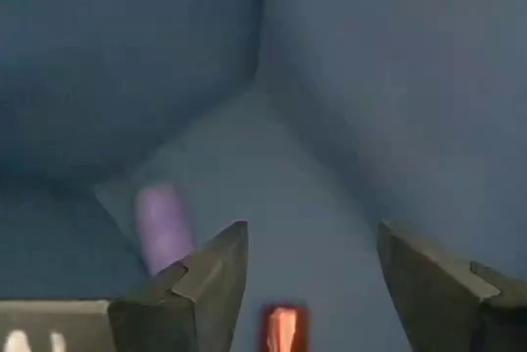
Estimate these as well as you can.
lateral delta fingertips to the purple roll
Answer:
4.3 inches to the left
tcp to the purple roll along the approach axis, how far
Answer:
about 5.4 inches
